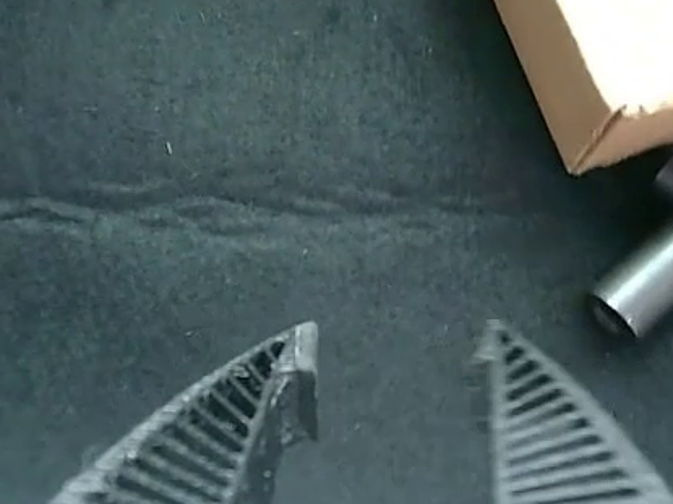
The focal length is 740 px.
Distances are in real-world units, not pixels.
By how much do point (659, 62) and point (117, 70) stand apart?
0.146 m

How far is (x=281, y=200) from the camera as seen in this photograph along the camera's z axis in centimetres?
19.3

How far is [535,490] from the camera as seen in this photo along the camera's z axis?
3.65 inches

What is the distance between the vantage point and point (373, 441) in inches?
7.13

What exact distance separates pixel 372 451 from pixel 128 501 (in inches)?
3.88

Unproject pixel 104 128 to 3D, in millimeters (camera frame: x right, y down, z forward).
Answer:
(-61, -32, 195)

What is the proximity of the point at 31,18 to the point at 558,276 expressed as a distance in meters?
0.157

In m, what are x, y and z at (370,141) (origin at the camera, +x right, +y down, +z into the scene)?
(0.009, -0.030, 0.197)

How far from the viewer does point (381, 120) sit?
0.649 feet

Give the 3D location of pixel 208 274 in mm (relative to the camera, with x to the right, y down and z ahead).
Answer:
(-32, 6, 189)

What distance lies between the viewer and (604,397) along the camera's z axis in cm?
18.4

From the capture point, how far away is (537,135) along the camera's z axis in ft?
0.649

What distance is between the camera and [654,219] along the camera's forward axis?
0.195 meters

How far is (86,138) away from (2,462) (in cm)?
8.1

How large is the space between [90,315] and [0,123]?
56 mm

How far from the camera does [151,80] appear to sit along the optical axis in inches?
7.82

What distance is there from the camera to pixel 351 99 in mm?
199

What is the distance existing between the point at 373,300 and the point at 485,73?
0.071m
